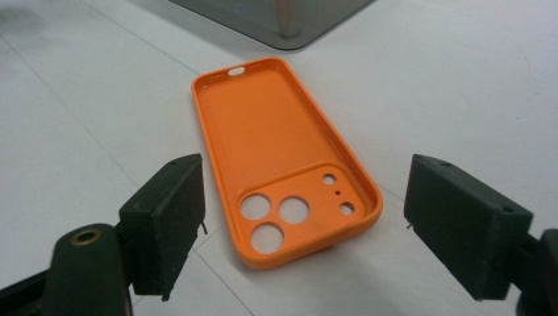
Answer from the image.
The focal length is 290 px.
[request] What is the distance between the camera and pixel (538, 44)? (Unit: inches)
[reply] about 9.2 in
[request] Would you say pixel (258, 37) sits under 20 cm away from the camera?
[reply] no
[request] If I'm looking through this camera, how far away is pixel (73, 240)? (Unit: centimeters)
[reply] about 6.1 cm
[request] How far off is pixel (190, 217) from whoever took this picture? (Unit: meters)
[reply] about 0.085 m
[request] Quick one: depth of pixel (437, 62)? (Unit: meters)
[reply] about 0.227 m
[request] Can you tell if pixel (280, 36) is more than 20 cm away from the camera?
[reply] yes
